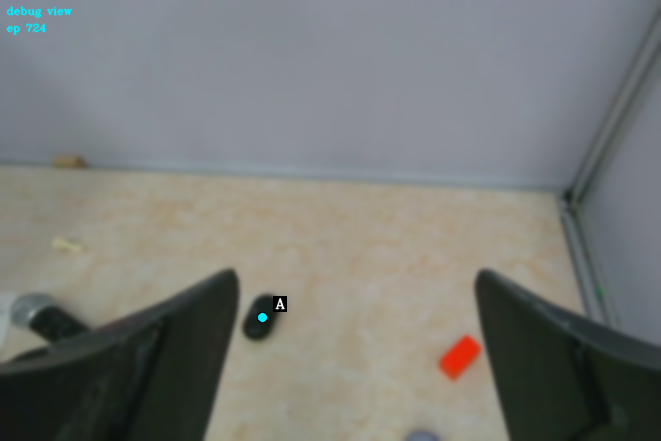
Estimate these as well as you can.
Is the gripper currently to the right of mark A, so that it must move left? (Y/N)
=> Y
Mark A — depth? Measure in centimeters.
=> approx. 53.0 cm
